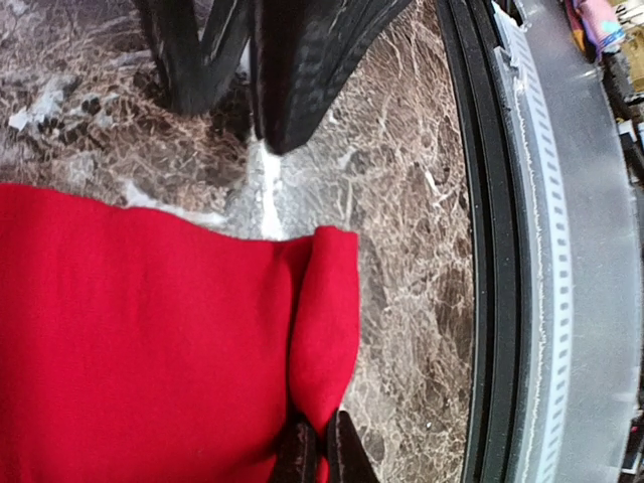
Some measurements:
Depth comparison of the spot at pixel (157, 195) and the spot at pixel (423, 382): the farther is the spot at pixel (423, 382).
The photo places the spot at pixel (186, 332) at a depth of 7.9 centimeters.
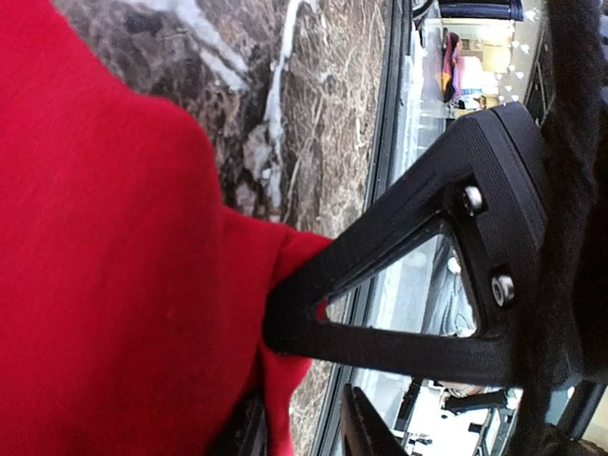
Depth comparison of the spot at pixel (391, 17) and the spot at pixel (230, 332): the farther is the spot at pixel (391, 17).
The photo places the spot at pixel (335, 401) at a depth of 17.7 centimeters.
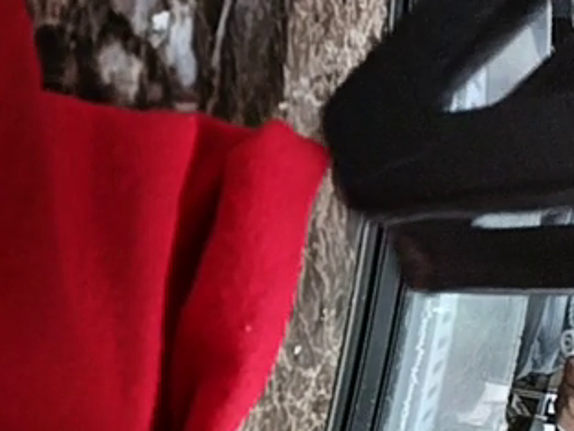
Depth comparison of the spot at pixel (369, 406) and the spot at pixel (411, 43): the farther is the spot at pixel (369, 406).
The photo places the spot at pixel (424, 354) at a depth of 23.3 centimeters.
